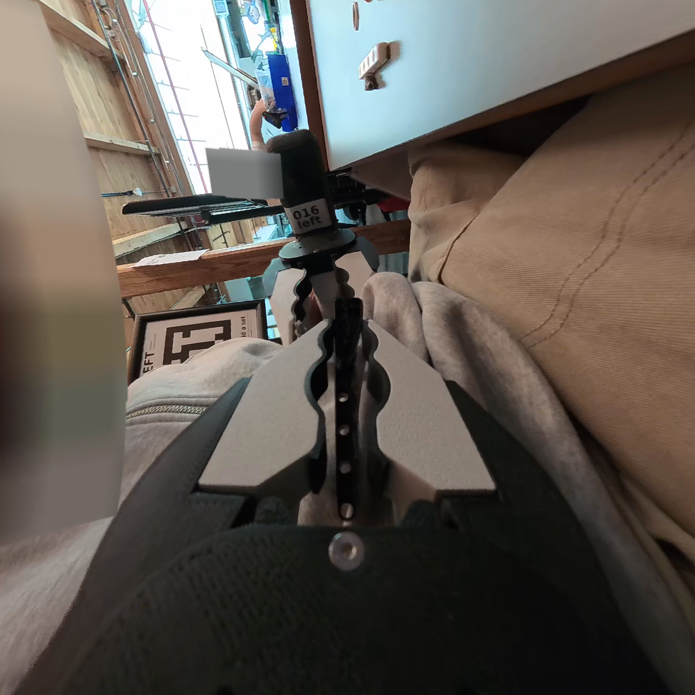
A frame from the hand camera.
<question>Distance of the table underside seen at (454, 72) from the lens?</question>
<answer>Roughly 12.1 centimetres from the viewpoint.</answer>
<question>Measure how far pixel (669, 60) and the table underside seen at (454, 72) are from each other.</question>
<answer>8.3 centimetres or so.</answer>
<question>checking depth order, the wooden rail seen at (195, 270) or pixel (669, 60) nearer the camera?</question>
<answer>pixel (669, 60)</answer>
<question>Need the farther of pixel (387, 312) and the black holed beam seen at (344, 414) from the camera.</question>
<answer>Pixel (387, 312), by depth.</answer>
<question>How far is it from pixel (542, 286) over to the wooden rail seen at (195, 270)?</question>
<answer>Roughly 209.7 centimetres in a straight line.</answer>
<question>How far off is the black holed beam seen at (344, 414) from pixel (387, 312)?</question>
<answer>The distance is about 5.7 centimetres.</answer>
